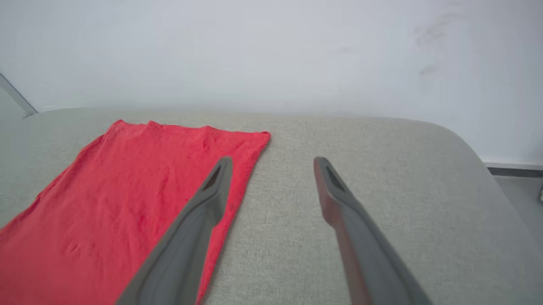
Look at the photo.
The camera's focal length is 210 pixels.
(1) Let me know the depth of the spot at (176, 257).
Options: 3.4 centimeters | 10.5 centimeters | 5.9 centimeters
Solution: 5.9 centimeters
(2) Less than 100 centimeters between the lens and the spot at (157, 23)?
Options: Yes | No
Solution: Yes
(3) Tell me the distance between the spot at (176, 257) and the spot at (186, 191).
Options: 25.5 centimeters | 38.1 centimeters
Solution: 25.5 centimeters
